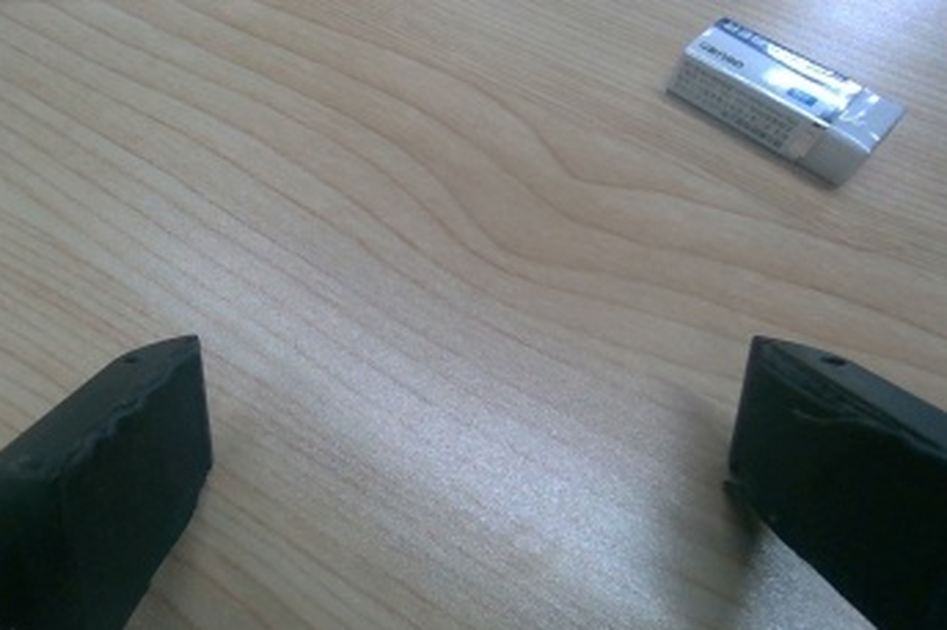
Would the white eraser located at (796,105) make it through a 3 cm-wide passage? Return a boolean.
true
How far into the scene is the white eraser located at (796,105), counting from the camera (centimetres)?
It's 12.3 cm away.
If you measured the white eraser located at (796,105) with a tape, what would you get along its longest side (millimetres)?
My estimate is 42 mm.
